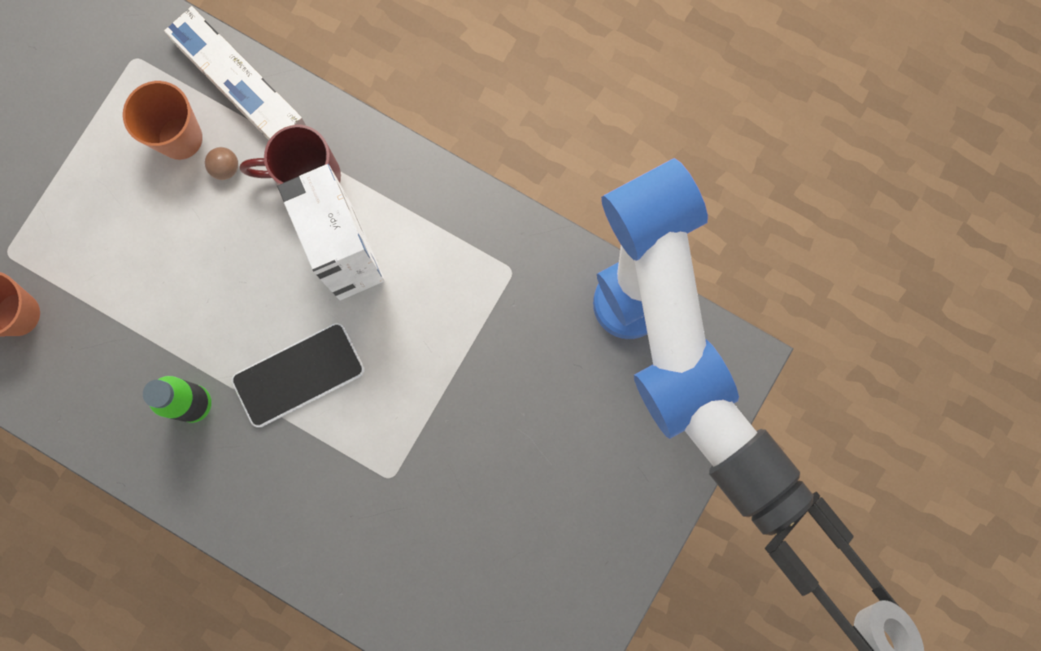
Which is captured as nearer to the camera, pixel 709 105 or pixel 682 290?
pixel 682 290

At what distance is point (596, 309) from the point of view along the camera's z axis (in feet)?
4.361

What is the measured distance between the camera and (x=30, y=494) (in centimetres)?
196.0

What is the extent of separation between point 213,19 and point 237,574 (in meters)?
0.973

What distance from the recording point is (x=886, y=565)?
6.368ft

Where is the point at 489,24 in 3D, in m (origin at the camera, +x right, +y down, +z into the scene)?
(-0.058, -0.559, 2.088)

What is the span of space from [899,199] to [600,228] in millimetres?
545

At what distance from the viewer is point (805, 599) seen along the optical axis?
1933 millimetres

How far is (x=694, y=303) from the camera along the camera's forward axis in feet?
3.259

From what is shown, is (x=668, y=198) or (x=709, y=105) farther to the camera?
(x=709, y=105)

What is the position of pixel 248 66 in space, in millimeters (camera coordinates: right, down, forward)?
(-330, -315, 1367)

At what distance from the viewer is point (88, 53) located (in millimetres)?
1410

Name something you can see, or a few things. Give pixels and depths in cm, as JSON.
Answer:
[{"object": "box", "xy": [232, 74], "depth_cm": 136.5}, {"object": "cup", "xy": [163, 120], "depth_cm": 138.2}]

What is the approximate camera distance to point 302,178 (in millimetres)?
1201

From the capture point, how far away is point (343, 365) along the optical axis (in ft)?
4.404

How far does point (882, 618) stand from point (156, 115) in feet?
3.251

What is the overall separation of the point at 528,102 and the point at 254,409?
950 mm
